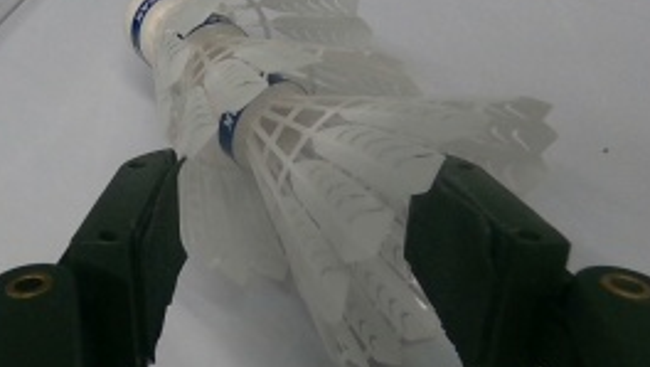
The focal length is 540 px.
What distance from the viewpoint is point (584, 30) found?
6.53 inches

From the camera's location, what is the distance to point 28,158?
17.3 centimetres

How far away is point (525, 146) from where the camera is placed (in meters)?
0.140

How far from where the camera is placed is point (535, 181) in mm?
141

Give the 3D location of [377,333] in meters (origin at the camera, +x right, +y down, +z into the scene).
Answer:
(0.011, 0.033, 0.121)

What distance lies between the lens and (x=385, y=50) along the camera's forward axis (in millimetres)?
172

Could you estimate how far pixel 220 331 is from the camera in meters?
0.141

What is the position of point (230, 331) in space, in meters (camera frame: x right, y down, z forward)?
(-0.025, 0.039, 0.141)

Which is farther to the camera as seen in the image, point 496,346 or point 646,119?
point 646,119

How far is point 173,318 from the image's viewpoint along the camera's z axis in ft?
0.472

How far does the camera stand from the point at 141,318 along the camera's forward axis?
73mm

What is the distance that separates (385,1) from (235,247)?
99mm

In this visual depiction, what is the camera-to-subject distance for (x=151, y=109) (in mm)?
175

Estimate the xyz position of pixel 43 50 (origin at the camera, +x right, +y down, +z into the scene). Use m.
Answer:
(-0.109, -0.052, 0.194)

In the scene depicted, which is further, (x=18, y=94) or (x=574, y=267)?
(x=18, y=94)

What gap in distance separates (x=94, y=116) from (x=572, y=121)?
0.148 m

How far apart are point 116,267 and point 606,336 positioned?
60mm

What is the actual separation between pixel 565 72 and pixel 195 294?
0.398ft

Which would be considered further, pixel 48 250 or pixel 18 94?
pixel 18 94

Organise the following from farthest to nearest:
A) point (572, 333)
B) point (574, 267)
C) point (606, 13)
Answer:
point (606, 13) > point (574, 267) > point (572, 333)

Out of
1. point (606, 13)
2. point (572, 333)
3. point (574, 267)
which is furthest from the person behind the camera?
point (606, 13)
